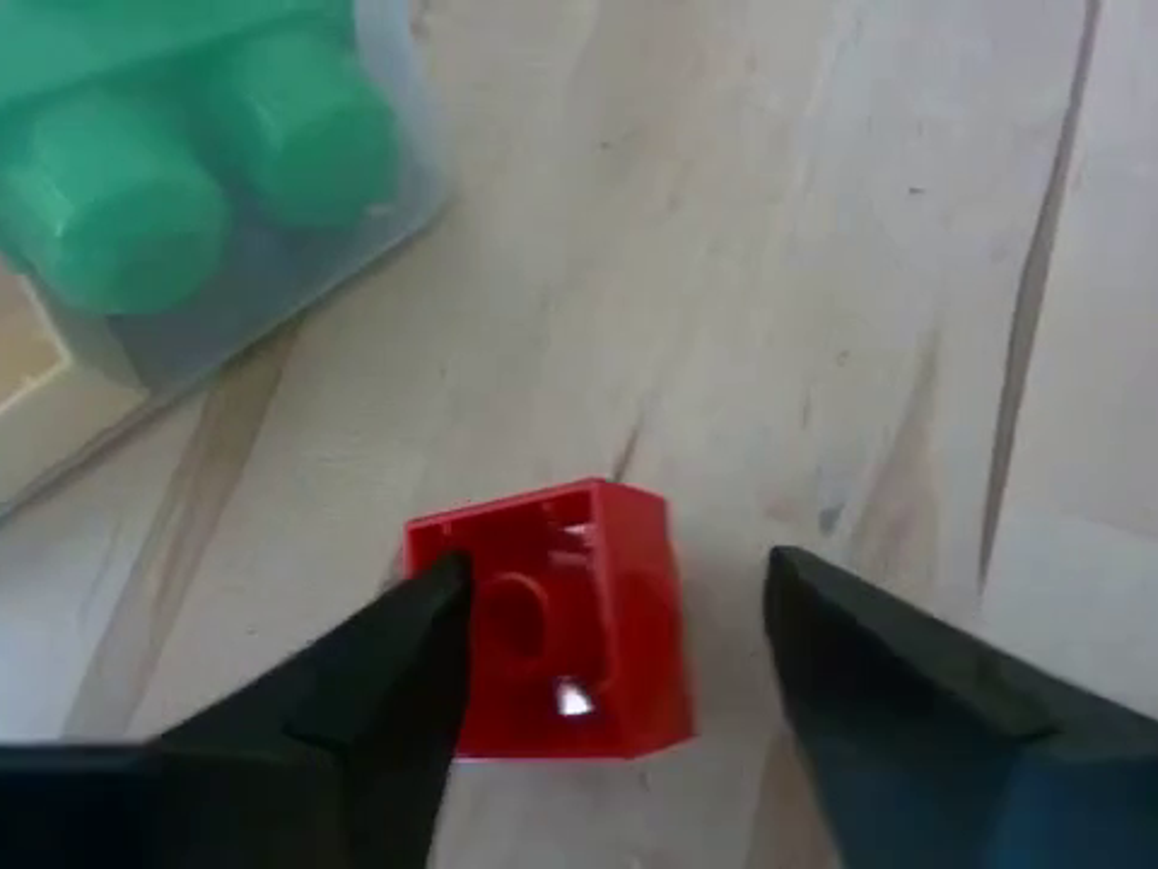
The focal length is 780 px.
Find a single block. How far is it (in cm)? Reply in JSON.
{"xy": [553, 619], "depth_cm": 9.7}
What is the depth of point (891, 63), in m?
0.140
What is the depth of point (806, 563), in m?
0.100
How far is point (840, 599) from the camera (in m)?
0.086
